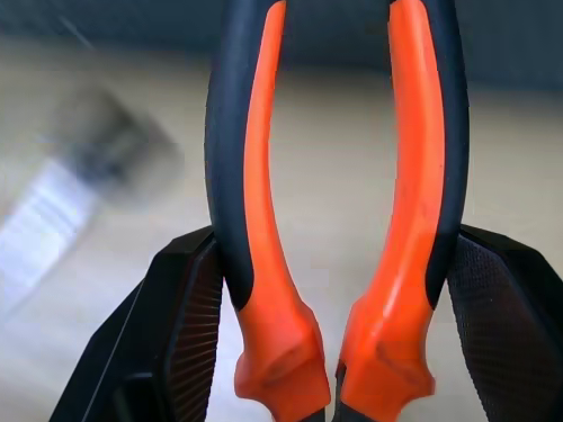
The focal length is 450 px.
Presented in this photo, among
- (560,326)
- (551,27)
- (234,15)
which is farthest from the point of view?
(551,27)

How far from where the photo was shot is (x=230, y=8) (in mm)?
83

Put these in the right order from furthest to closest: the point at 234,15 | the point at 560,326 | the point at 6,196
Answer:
the point at 6,196
the point at 234,15
the point at 560,326

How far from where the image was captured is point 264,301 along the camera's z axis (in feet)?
0.272

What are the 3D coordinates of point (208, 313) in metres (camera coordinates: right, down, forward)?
(-0.013, 0.019, 0.082)

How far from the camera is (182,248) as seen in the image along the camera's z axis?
0.284 feet

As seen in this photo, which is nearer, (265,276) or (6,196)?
(265,276)

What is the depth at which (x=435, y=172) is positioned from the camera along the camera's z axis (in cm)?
8.1

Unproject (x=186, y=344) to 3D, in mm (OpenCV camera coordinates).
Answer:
(-14, 20, 67)

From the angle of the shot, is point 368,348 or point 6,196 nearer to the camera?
point 368,348

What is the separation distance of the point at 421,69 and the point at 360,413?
0.067 metres

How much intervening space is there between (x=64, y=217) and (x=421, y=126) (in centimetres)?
23.4

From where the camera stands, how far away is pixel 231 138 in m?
0.082

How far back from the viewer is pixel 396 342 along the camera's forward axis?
0.081 meters

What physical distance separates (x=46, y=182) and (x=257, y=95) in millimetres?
232

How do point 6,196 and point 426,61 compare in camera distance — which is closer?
point 426,61

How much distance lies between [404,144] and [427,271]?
25 mm

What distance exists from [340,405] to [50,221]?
0.746 ft

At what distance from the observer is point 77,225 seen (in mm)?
256

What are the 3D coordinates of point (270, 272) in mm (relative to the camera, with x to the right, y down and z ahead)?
(-2, 11, 83)

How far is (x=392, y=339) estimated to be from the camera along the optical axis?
0.081 m

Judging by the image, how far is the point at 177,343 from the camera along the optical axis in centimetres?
6.4

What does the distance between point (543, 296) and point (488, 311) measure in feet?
0.042
